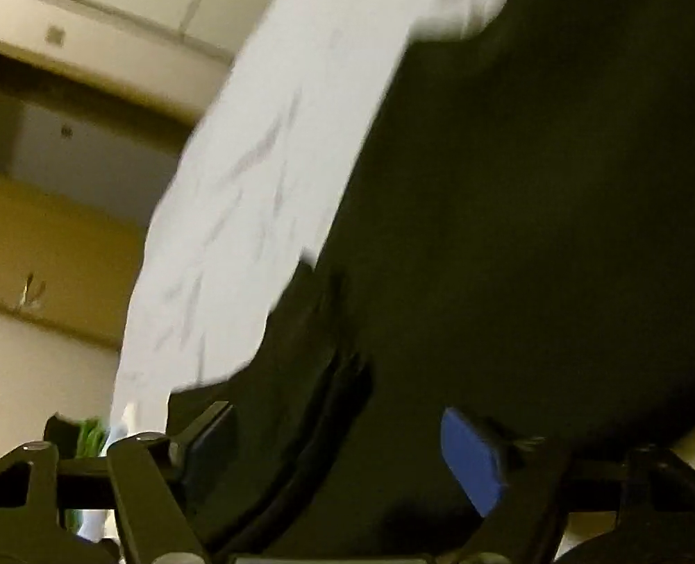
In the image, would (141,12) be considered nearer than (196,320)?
No

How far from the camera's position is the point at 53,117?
299.2 cm

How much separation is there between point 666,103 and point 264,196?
48.7 centimetres

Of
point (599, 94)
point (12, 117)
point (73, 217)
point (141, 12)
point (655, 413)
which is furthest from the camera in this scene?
point (12, 117)

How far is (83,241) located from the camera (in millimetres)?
2261

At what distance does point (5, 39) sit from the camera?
5.717 ft

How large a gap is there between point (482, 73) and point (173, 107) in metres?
2.220

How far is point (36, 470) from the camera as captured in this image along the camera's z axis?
73mm

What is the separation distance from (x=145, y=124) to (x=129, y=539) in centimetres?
356.0

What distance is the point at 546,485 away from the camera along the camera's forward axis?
0.244 feet

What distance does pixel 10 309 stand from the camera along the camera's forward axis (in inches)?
73.41

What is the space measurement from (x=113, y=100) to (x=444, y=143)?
3389mm

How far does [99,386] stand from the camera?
6.456 ft

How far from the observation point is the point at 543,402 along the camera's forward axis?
5.74 inches

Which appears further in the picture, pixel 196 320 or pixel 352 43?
pixel 196 320

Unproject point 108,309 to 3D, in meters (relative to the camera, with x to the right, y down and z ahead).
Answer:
(-1.065, 0.116, 2.122)

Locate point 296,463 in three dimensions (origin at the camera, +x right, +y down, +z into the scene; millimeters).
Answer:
(-27, 96, 261)

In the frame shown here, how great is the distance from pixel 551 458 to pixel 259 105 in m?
0.740

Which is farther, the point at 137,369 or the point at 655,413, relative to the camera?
the point at 137,369

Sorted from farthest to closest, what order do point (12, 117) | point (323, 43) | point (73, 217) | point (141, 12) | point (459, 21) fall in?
1. point (12, 117)
2. point (73, 217)
3. point (141, 12)
4. point (323, 43)
5. point (459, 21)

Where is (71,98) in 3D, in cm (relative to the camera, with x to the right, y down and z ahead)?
(-184.0, -124.2, 293.5)

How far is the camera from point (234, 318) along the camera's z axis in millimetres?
530

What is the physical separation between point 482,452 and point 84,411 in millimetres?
2128
